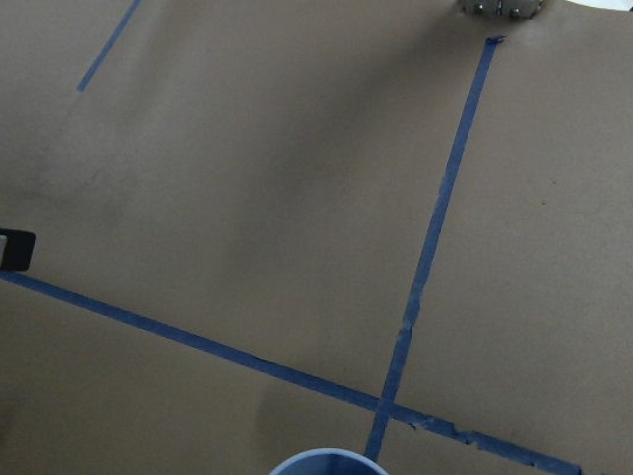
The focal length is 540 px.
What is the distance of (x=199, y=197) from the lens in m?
0.486

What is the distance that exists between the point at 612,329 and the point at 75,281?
425 millimetres

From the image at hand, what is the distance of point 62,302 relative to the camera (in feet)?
1.516

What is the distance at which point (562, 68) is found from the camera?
476mm

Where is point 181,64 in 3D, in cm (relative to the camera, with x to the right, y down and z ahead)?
(-14.1, -18.1, 56.2)

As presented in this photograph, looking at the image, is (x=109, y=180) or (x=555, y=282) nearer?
(x=555, y=282)

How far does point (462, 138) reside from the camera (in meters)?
0.463

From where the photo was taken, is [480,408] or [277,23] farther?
[277,23]

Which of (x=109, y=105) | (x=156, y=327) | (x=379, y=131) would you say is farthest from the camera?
(x=109, y=105)

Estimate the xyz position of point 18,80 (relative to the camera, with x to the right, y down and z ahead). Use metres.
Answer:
(-0.335, -0.177, 0.597)

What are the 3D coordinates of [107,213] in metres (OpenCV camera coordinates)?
(-0.193, -0.022, 0.495)

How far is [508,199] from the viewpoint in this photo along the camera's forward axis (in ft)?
1.417

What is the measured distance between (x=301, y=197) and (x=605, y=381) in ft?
0.866

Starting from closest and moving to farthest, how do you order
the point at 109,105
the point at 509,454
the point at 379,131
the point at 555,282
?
the point at 509,454
the point at 555,282
the point at 379,131
the point at 109,105

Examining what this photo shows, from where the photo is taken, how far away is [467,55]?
50.1cm

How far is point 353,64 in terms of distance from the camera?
520mm

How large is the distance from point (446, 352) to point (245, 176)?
0.757 ft

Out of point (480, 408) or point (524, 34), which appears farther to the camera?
point (524, 34)

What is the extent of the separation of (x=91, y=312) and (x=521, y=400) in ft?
1.117

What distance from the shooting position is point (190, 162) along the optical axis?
1.656ft

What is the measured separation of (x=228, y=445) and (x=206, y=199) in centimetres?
20.9

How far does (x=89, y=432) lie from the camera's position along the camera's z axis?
1.338 ft

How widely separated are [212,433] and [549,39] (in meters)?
0.442
